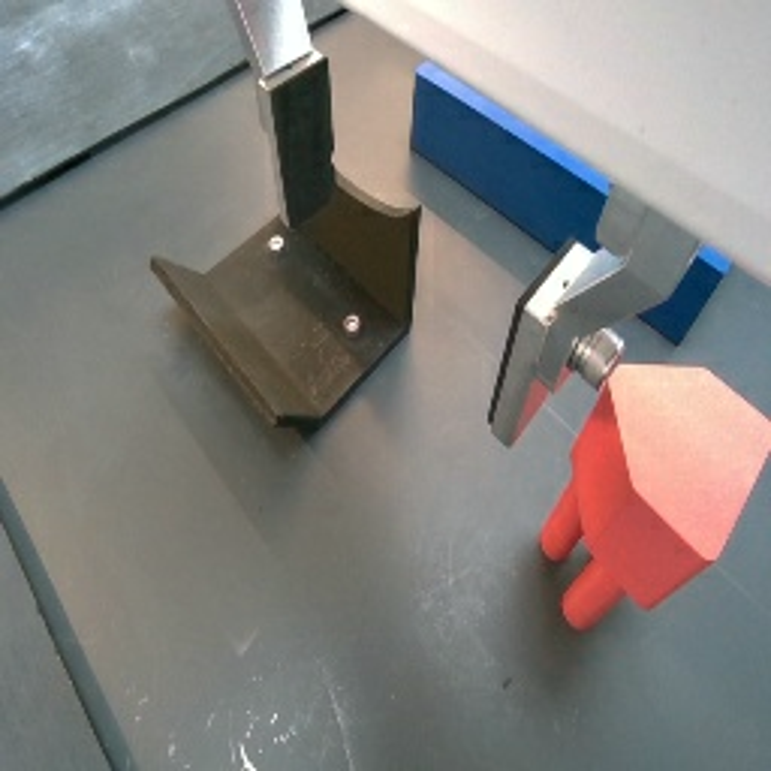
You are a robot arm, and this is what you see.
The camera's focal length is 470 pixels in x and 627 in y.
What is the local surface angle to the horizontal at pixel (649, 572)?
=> 88 deg.
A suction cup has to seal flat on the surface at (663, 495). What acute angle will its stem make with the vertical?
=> 3 deg.
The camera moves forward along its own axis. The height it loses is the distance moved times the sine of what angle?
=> 56 deg.
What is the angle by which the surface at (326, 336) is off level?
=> 1 deg.
